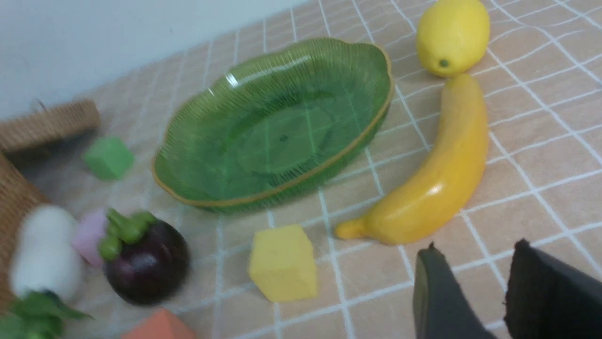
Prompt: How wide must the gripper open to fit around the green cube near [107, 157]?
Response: About 5.5 cm

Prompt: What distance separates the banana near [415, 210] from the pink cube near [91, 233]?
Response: About 29.0 cm

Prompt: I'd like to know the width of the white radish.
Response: About 5.7 cm

